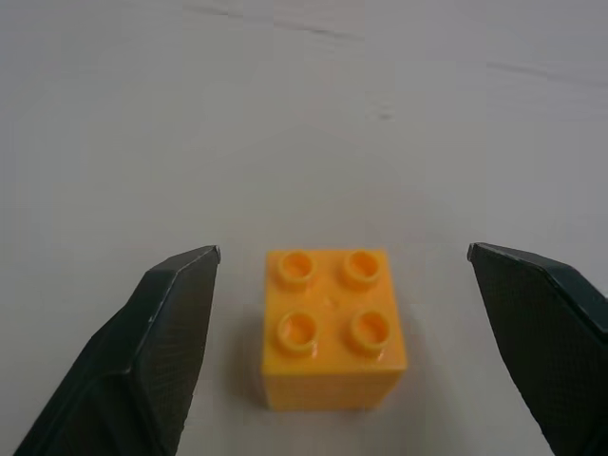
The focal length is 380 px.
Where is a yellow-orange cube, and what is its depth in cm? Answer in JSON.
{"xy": [334, 347], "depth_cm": 8.5}
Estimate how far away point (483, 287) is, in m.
0.09
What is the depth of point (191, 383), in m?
0.07
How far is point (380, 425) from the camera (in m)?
0.10
